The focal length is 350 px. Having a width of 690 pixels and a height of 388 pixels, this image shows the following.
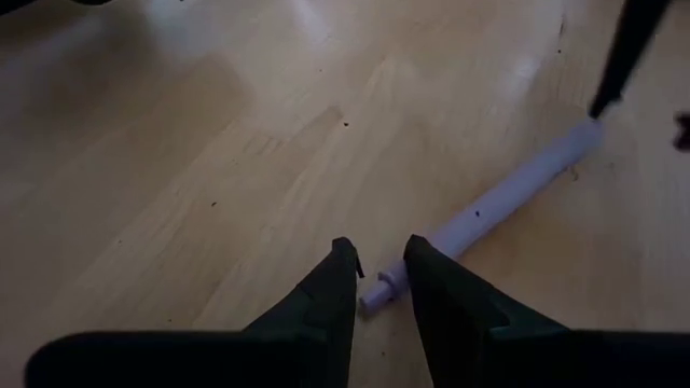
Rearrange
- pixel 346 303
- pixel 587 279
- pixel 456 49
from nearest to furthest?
pixel 346 303 < pixel 587 279 < pixel 456 49

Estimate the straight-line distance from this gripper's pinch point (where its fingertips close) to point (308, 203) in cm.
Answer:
3.2

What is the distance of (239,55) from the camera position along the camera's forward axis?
0.167 m

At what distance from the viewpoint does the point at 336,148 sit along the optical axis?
13.7cm

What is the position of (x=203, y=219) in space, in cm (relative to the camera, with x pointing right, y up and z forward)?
(-4.9, -0.8, 11.7)

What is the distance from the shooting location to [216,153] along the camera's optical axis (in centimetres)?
13.3

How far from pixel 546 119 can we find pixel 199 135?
0.147 meters

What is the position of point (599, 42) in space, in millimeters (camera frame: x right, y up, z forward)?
(138, 84, 188)

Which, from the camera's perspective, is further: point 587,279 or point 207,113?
point 207,113

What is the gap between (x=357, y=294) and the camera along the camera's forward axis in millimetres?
106

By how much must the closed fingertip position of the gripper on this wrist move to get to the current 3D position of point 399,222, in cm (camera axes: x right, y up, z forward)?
(0.8, 1.0, 1.1)

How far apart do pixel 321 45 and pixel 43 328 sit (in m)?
0.155

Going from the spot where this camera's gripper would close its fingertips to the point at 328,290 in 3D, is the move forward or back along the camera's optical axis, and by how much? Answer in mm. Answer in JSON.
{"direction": "back", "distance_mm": 38}

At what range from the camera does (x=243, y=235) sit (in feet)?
0.377

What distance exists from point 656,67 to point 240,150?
20.9 cm

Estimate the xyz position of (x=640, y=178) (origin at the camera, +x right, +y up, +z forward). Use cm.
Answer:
(11.6, 0.7, 13.6)

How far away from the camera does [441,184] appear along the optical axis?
0.427 feet

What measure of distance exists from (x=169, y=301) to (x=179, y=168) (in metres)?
0.050

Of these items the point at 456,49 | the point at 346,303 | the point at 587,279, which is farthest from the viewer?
the point at 456,49

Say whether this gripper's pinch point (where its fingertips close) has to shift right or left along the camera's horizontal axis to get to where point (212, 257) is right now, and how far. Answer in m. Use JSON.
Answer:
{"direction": "left", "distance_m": 0.053}

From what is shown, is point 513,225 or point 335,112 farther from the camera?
point 335,112

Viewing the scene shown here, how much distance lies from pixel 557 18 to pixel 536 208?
0.140 m

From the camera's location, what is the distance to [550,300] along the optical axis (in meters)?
0.107

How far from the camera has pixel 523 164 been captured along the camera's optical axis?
13.7cm

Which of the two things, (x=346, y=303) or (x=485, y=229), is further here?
(x=485, y=229)

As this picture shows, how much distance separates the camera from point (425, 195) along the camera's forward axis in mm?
127
